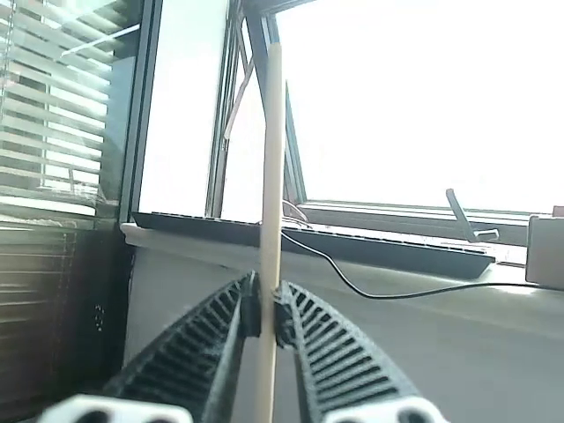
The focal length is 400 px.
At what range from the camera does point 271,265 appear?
12.5 cm

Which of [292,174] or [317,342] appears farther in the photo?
[292,174]

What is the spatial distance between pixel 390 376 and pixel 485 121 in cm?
68.2

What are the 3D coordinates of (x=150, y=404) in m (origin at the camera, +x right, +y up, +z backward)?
(-0.027, -0.036, -0.075)

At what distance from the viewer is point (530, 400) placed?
0.30 metres

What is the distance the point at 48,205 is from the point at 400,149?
59.6 centimetres

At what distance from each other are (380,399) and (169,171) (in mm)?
652

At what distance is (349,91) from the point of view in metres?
0.78

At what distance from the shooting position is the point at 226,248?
1.573 feet

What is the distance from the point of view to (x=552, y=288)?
0.29 m

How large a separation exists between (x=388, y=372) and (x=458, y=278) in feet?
0.86

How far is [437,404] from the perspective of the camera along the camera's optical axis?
34.8 centimetres

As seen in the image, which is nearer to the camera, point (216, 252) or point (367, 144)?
point (216, 252)

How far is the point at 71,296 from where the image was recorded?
0.60 metres

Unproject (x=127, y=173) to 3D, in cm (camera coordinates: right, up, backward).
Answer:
(-25.9, 6.1, -62.4)

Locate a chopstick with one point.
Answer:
(271, 159)

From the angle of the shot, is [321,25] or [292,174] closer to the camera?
[321,25]

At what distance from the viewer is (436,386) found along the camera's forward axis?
34.9cm
